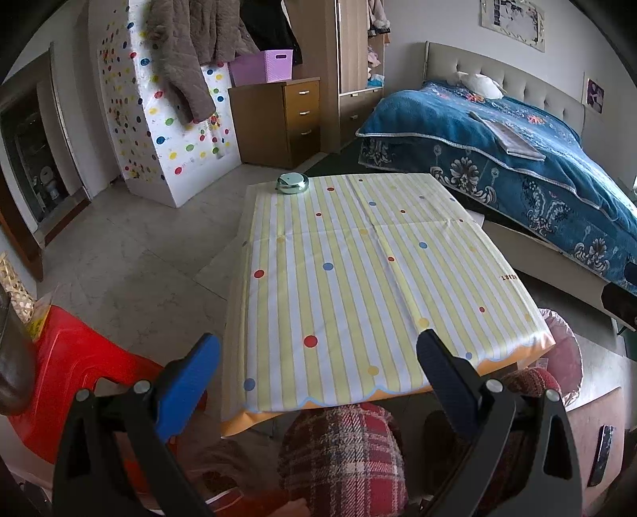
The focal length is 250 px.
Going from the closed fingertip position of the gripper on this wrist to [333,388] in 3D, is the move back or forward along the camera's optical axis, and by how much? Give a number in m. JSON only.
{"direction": "forward", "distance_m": 0.097}

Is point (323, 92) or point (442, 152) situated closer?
point (442, 152)

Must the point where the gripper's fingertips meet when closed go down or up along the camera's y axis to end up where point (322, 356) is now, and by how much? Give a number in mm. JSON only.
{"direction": "down", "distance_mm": 60}

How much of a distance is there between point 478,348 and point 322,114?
1.681 m

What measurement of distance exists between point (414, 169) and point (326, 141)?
114.6 cm

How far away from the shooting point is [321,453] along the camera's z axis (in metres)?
0.192

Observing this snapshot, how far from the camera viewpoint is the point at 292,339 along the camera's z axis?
0.269m

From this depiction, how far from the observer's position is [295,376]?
23.9 centimetres

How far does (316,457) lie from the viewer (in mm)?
190

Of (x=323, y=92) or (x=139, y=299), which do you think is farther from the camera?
(x=323, y=92)

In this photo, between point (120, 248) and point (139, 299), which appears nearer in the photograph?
point (139, 299)

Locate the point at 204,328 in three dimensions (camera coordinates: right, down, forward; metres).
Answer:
(-0.385, 0.204, 0.758)

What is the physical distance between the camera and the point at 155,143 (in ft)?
3.174

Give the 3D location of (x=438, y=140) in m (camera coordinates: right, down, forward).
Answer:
(0.308, -0.328, 0.513)

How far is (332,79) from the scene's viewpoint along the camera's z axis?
1239mm

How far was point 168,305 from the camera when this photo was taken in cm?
82.2

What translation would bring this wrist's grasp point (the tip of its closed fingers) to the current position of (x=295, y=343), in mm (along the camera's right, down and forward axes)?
(-25, 49, 134)

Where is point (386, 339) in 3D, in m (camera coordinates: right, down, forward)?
(0.078, 0.081, 0.262)

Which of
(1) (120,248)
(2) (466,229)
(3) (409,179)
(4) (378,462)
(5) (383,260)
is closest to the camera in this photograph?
(4) (378,462)

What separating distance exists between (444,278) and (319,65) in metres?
1.597

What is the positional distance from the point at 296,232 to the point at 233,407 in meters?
0.279

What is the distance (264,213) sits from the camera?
442mm

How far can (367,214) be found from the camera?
0.427m

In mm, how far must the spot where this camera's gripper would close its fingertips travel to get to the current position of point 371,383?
139

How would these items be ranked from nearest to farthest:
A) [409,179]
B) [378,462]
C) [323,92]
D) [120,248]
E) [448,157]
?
[378,462], [409,179], [448,157], [120,248], [323,92]

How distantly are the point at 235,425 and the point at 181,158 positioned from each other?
142.2cm

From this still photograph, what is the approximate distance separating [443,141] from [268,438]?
35.60 inches
